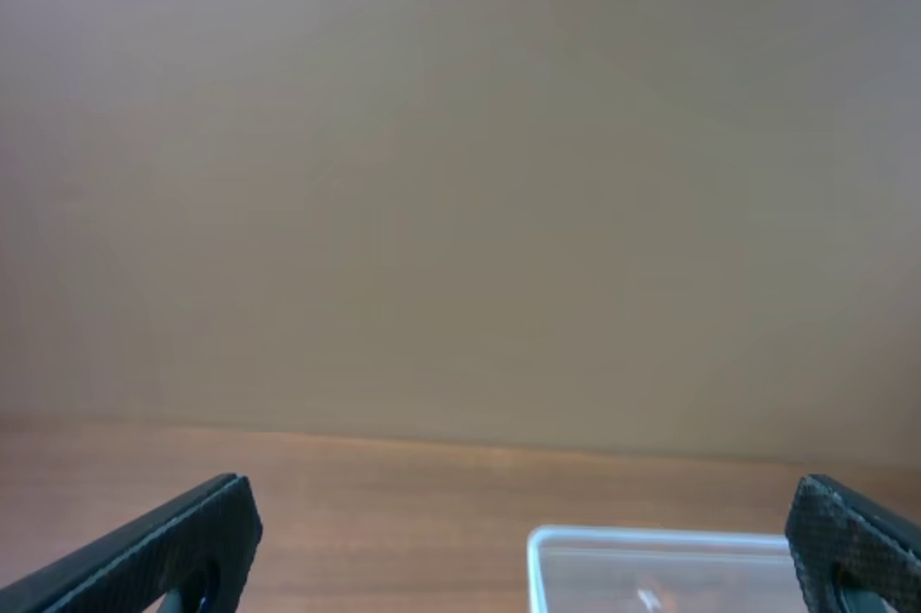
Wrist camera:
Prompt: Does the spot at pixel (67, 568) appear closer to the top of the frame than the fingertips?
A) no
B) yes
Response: A) no

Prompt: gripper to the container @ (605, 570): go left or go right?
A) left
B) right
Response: B) right

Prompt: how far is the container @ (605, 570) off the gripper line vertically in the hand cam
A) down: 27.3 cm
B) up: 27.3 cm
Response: A) down: 27.3 cm

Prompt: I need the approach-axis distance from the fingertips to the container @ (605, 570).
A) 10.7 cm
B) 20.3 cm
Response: B) 20.3 cm

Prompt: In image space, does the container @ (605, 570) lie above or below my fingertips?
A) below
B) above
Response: A) below

